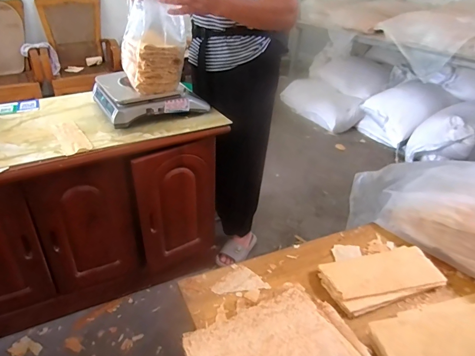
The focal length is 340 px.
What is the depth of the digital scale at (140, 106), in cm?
122.7
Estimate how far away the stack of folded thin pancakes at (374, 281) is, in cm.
79.8
